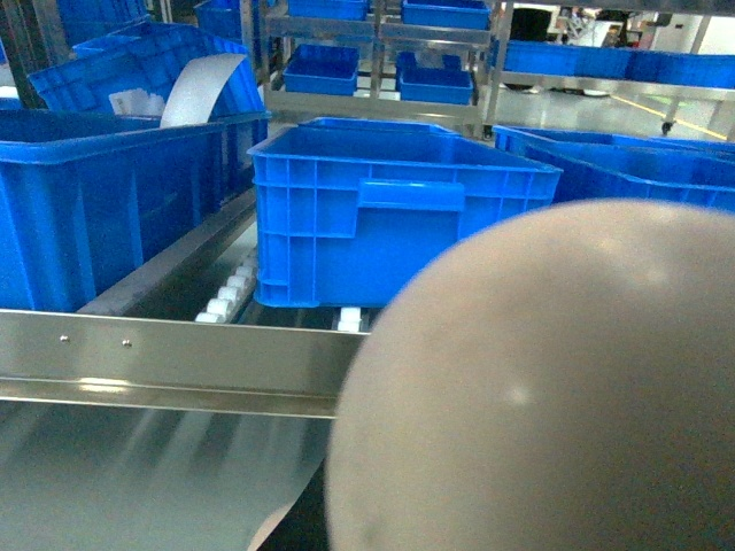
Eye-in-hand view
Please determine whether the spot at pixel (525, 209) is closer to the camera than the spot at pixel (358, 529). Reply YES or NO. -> NO
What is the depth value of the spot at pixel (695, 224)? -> about 0.072 m
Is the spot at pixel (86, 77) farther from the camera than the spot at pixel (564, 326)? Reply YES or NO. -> YES
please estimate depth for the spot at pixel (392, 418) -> about 0.071 m
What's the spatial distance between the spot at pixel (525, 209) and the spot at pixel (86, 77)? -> about 0.804 m
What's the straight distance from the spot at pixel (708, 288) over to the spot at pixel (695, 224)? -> about 0.014 m
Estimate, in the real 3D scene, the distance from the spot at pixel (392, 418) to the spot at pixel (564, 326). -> about 0.029 m
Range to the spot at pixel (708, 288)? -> about 0.063 m
